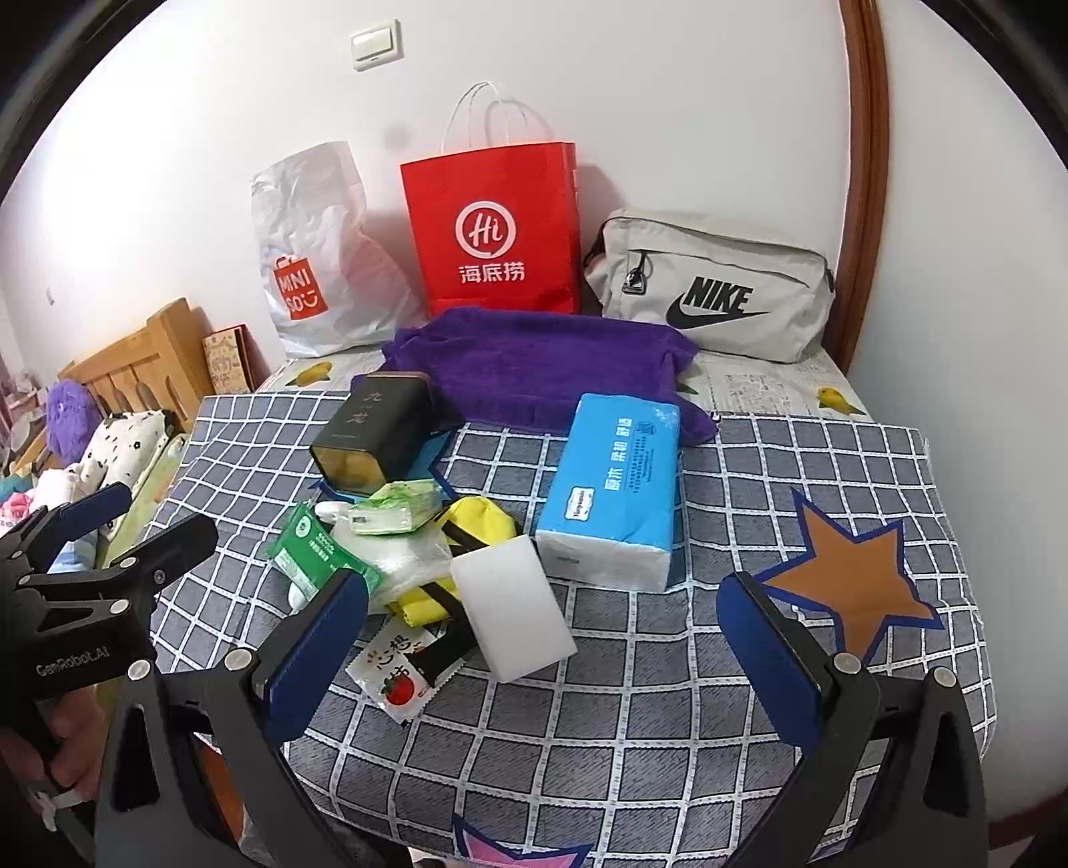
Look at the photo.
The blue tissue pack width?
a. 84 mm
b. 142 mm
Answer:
a.
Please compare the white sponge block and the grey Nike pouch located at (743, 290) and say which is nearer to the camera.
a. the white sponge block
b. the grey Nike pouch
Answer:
a.
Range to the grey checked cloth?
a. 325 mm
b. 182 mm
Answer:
b.
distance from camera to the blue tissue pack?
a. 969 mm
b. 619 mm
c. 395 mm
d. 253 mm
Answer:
d.
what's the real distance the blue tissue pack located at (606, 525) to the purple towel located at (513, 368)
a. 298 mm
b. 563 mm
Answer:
a.
